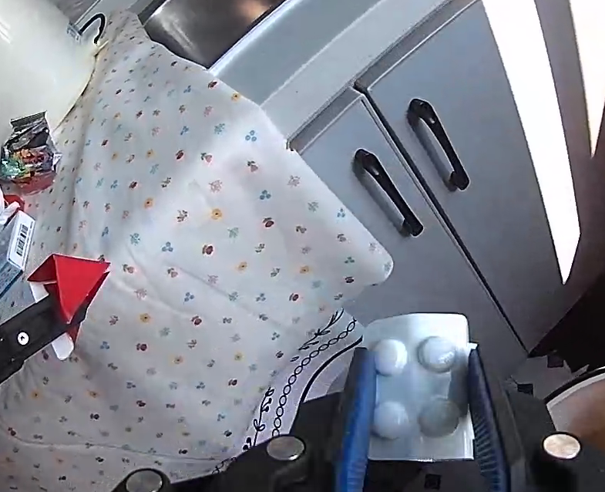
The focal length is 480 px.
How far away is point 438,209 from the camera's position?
1.509 ft

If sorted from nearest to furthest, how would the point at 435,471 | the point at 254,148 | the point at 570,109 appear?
the point at 254,148
the point at 570,109
the point at 435,471

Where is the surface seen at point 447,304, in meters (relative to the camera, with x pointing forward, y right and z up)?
(0.582, 0.183, -0.076)

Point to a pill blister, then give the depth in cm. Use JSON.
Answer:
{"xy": [418, 388], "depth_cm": 11.7}

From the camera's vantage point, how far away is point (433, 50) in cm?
34.0

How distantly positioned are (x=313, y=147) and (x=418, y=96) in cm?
9.8

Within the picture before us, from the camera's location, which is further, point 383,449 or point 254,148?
point 254,148

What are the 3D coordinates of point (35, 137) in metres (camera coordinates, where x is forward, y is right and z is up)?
(0.451, -0.300, 0.112)

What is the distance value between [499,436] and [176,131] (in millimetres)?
298

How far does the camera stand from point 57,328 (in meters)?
0.196

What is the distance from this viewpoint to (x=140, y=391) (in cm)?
34.3

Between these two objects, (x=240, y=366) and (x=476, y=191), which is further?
(x=476, y=191)

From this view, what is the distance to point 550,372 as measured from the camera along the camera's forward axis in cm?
92.7

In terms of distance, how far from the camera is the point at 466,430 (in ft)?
0.370

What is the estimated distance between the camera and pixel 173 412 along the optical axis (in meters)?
0.363

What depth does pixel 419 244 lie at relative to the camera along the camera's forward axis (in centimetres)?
47.7

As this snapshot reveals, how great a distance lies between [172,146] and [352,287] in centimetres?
17.8

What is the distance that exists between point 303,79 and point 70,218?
216 mm
